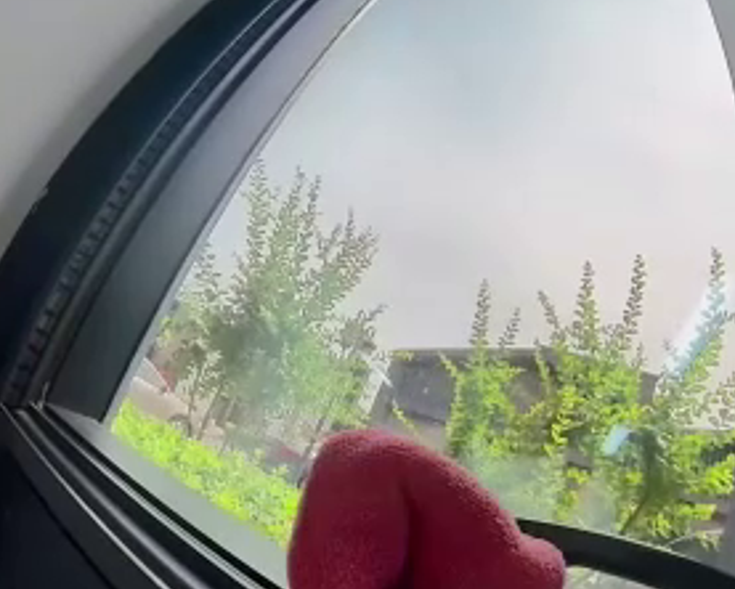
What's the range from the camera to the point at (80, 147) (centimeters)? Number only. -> 29
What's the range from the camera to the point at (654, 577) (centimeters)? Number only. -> 9
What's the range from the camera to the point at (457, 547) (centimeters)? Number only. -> 8
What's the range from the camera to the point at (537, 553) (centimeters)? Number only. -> 8
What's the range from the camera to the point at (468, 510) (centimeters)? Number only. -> 9
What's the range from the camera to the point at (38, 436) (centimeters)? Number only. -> 19
